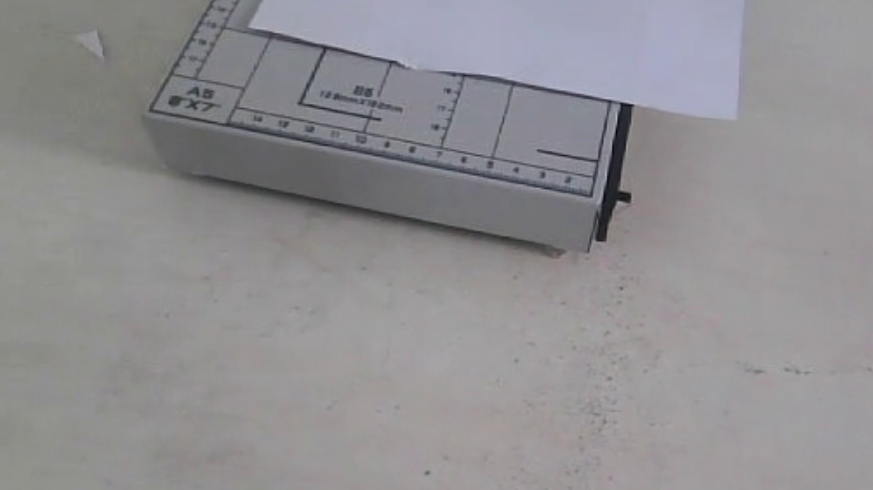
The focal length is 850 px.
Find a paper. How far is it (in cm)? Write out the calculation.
Location: (644, 32)
Endpoints: (299, 38), (741, 38)
Size in pixels = 741 - 299 = 442 px
Real size: about 18.6 cm
Depth = focal length * real size / size in pixels = 850 * 18.6 / 442 = 35.8 cm
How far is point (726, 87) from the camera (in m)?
0.35
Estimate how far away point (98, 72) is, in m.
0.39
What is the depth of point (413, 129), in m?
0.33
